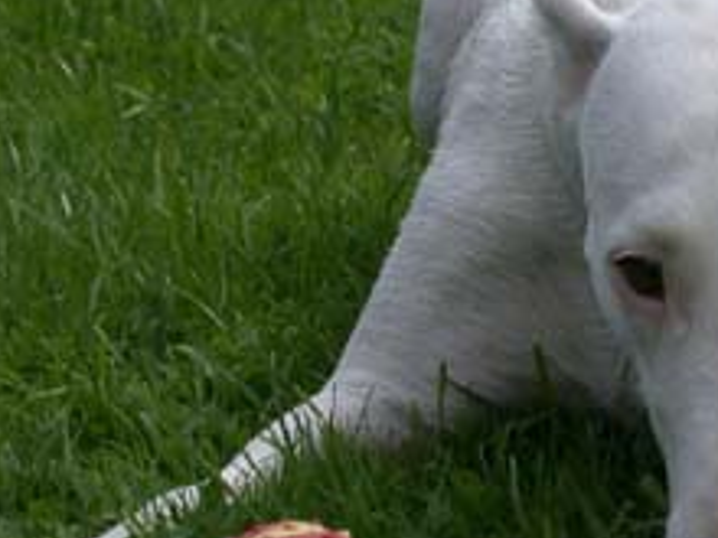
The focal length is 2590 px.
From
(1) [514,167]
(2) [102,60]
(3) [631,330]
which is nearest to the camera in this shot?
(3) [631,330]

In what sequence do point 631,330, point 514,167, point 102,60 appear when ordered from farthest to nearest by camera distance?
point 102,60
point 514,167
point 631,330

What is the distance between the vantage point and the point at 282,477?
3.68 meters

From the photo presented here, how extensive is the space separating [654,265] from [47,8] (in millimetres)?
3579

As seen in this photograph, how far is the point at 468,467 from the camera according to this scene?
3764mm

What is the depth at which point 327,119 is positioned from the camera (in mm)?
5527

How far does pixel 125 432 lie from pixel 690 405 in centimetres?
129

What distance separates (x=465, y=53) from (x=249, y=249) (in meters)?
0.58

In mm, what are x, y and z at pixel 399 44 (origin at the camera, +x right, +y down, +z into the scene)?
(96, -529, 6103)

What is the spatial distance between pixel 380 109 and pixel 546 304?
6.25 feet

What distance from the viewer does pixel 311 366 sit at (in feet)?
14.1

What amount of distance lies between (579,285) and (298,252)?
1048 millimetres

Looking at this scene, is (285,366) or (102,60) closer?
(285,366)

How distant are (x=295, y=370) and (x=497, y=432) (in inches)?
20.9

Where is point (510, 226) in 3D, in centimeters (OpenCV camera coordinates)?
(22, -6, 383)

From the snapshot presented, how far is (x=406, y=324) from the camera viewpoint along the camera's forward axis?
3.90 metres

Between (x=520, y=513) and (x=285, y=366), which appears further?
(x=285, y=366)

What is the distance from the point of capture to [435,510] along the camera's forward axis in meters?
3.57

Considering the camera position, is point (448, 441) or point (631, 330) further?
point (448, 441)

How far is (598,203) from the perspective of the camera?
3261 millimetres

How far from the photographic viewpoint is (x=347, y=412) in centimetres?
384

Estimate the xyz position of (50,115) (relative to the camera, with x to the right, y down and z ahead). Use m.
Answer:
(-0.66, -0.33, 5.66)

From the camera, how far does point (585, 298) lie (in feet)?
12.4
